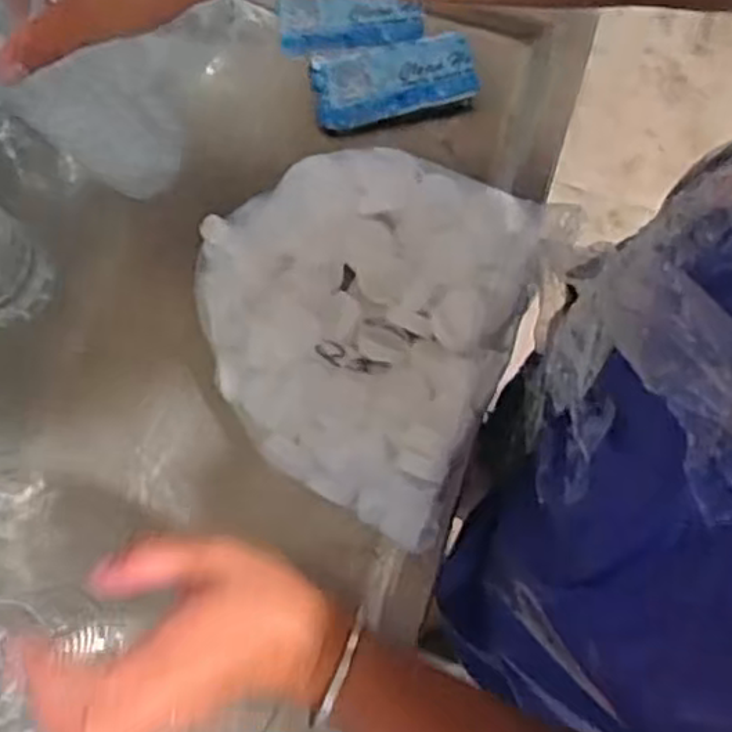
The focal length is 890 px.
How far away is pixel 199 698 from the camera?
35.4 cm

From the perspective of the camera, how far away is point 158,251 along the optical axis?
0.584 metres

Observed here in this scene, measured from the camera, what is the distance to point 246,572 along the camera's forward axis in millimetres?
383

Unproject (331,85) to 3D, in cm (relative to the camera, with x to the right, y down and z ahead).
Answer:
(-2.3, -18.9, 60.0)

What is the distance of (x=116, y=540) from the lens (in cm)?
54.1

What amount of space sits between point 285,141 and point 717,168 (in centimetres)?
33.4

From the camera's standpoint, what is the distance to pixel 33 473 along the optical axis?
555 mm

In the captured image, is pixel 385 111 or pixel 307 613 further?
pixel 385 111

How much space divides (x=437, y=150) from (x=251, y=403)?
0.743 ft

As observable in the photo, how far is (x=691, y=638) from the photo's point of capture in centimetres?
29.2

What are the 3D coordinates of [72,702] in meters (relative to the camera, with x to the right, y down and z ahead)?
(-0.106, 0.121, 0.317)

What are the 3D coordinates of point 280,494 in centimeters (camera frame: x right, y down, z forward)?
(-5.3, 8.0, 54.8)

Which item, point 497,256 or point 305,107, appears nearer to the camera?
point 497,256

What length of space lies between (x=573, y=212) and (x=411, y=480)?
0.199 metres

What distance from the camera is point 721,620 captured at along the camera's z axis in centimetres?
28.0

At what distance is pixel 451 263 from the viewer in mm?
537

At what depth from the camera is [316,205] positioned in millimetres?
543

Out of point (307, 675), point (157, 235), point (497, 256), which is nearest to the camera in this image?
point (307, 675)

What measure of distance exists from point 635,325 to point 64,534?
382 mm

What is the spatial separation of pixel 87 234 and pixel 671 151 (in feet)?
4.156

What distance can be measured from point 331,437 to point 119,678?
209 mm

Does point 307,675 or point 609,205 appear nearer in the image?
point 307,675

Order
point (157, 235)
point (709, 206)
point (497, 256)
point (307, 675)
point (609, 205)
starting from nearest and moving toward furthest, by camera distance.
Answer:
point (709, 206)
point (307, 675)
point (497, 256)
point (157, 235)
point (609, 205)
